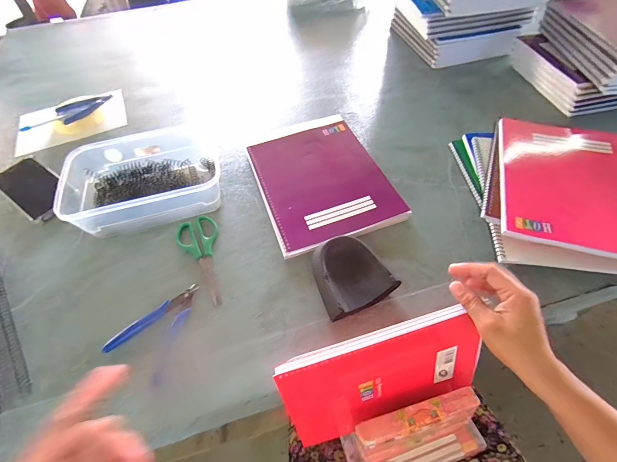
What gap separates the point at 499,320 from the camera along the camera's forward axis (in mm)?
303

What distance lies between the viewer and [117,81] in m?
0.819

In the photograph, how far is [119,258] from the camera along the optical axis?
47.5cm

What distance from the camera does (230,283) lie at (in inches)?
16.90

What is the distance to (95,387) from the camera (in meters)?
0.217

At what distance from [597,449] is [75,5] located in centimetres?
303.8

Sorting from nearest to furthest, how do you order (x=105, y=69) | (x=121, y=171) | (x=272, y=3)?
(x=121, y=171)
(x=105, y=69)
(x=272, y=3)

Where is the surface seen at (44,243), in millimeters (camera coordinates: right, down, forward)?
(-419, 21, 492)

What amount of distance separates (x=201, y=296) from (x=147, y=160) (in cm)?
28.9

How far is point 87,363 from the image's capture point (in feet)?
1.241

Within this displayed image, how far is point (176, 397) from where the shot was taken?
35.9 centimetres

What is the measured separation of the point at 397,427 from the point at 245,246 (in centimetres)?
30.7

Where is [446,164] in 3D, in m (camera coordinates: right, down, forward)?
(0.240, -0.116, 0.541)

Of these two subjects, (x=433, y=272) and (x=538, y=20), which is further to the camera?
(x=538, y=20)

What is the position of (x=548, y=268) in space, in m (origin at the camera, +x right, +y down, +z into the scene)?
(0.322, 0.050, 0.416)

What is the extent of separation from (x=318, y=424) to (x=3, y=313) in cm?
44.9

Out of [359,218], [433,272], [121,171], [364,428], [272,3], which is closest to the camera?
[364,428]

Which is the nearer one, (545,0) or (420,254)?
(420,254)

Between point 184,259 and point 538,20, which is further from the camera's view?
point 538,20

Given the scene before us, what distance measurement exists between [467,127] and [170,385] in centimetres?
64.0

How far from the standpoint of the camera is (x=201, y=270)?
441mm

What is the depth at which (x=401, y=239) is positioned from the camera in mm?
460

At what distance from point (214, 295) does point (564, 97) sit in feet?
2.373
